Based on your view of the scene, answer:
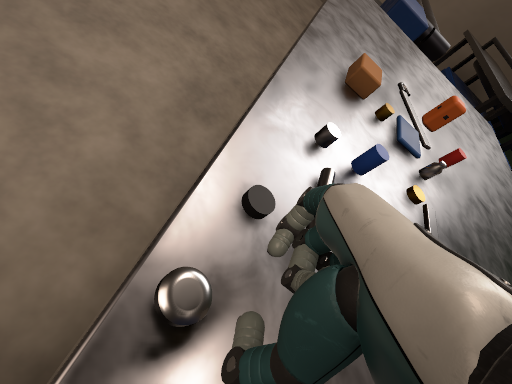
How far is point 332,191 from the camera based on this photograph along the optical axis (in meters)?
0.133

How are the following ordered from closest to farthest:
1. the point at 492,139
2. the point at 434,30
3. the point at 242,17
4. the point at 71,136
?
the point at 71,136
the point at 492,139
the point at 434,30
the point at 242,17

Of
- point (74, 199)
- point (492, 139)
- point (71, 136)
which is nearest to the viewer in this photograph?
point (74, 199)

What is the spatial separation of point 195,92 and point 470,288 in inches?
65.70

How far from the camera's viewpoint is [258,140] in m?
0.351

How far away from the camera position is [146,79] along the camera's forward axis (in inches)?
56.05

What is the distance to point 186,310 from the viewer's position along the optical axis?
200 millimetres

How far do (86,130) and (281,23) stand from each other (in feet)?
7.347

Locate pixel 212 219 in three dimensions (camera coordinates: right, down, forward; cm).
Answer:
(-4.1, 2.6, 26.3)

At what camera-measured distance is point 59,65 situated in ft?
3.918

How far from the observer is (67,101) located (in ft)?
3.744

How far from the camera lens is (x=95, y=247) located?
959mm

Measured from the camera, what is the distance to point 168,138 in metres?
1.333

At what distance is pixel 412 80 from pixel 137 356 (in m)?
1.053

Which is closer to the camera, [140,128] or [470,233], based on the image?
[470,233]

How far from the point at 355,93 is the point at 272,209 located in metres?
0.429

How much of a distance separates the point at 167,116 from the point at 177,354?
134.7 cm

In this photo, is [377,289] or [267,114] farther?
[267,114]

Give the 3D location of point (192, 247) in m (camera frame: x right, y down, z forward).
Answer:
(-0.055, 0.048, 0.239)

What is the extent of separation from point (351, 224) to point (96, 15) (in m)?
1.834

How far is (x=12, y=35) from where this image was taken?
114.0 centimetres

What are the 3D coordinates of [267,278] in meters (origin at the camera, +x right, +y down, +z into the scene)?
(0.011, 0.083, 0.266)

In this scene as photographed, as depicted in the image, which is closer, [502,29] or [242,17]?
[242,17]
